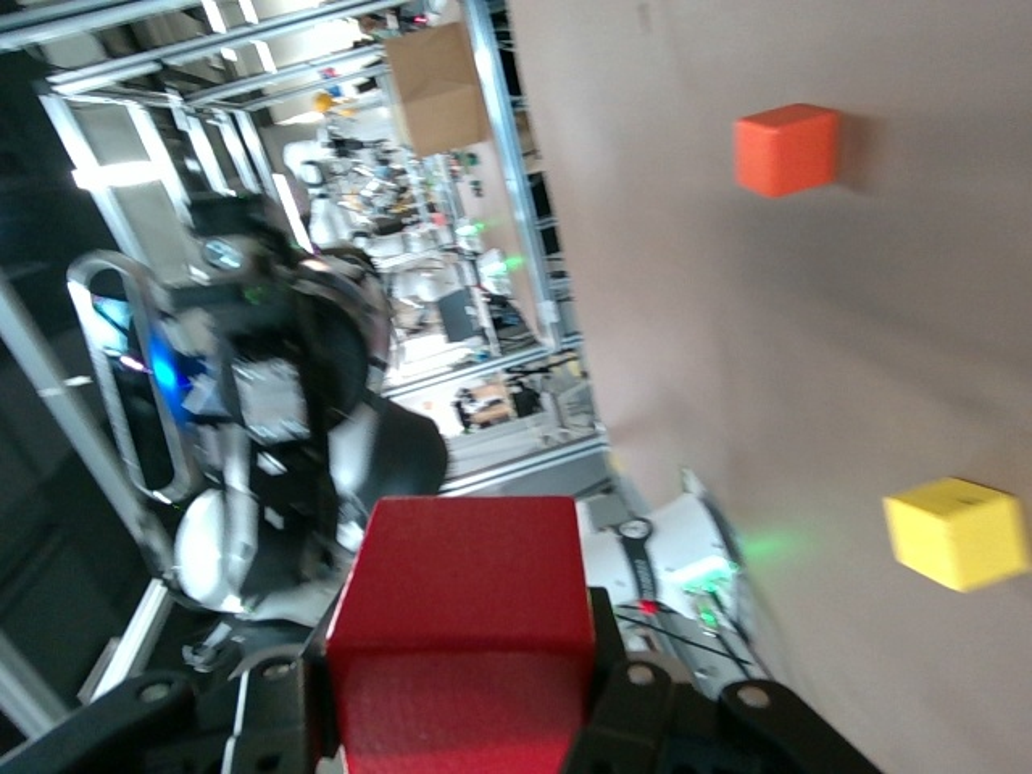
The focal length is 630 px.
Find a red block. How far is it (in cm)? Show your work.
Position in the image: (460, 649)
Opposite edges: (329, 636), (592, 636)
Size in pixels = 592 − 329 = 263 px
Actual size ≈ 5.2 cm
Depth = focal length × actual size ÷ size in pixels = 630 × 5.2 ÷ 263 = 12.5 cm
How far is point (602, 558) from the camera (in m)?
0.92
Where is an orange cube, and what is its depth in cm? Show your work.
Position in the image: (786, 145)
Opposite edges: (736, 149), (836, 149)
Size in pixels = 836 − 736 = 100 px
Actual size ≈ 6.9 cm
Depth = focal length × actual size ÷ size in pixels = 630 × 6.9 ÷ 100 = 43.5 cm
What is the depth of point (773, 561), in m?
0.78
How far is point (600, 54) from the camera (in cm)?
84.3
